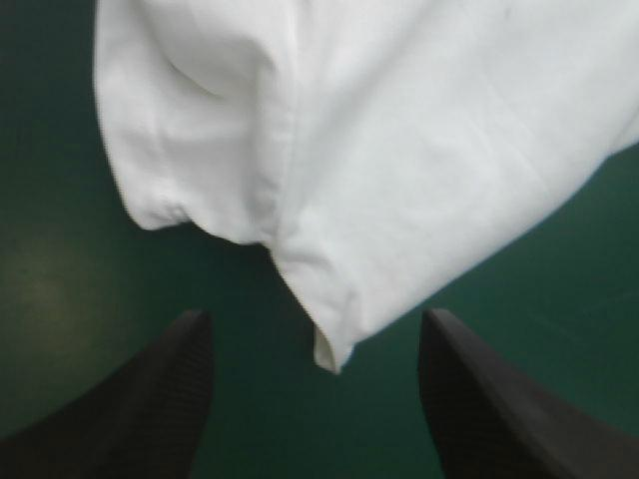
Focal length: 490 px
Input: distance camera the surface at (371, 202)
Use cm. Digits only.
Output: 22.6
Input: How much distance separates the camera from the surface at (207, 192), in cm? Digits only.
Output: 21.8
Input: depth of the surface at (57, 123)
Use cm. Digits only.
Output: 20.9
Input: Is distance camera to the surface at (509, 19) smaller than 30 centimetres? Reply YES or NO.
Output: YES.
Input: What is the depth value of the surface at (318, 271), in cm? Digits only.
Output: 22.3
